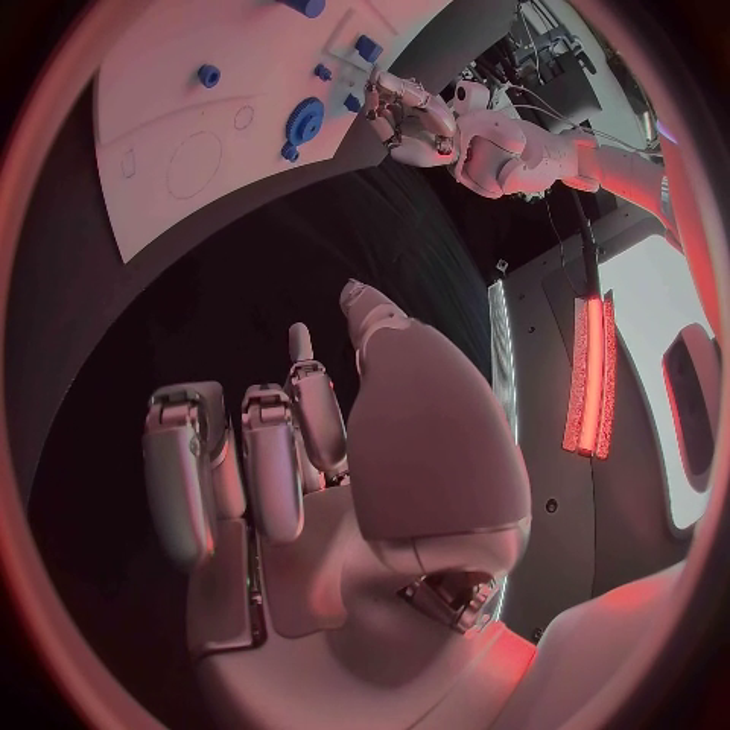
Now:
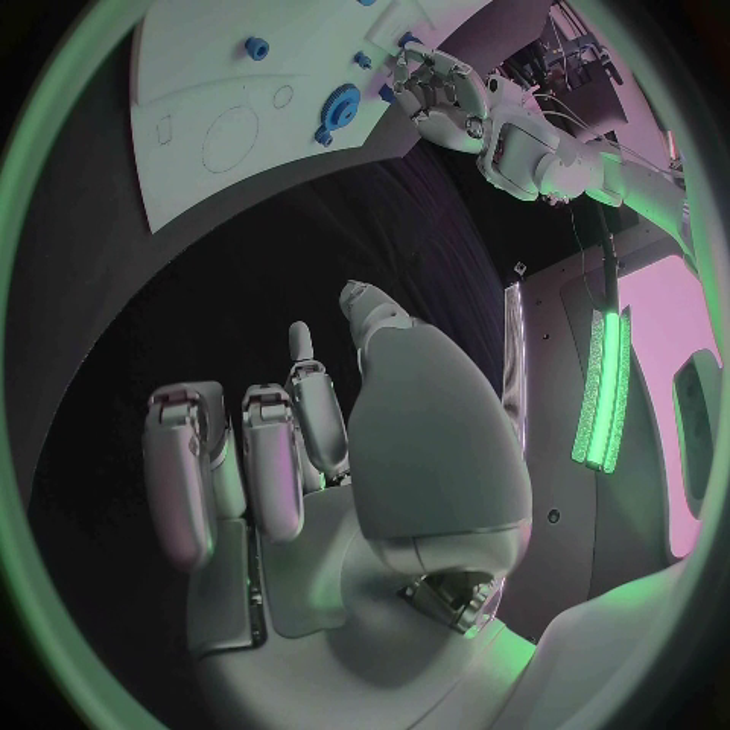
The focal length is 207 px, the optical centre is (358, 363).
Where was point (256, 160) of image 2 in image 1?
[222, 182]
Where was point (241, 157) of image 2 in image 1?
[206, 181]
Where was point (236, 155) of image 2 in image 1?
[201, 180]
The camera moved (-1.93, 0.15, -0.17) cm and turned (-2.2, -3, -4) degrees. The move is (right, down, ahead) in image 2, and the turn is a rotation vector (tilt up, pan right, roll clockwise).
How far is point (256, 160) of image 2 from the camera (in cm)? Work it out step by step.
Match in image 1: (222, 182)
Lens distortion: too large to triangulate
Estimated depth ≈ 18.0 cm
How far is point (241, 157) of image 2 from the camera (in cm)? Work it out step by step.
Match in image 1: (206, 181)
Lens distortion: too large to triangulate
Estimated depth ≈ 15.8 cm
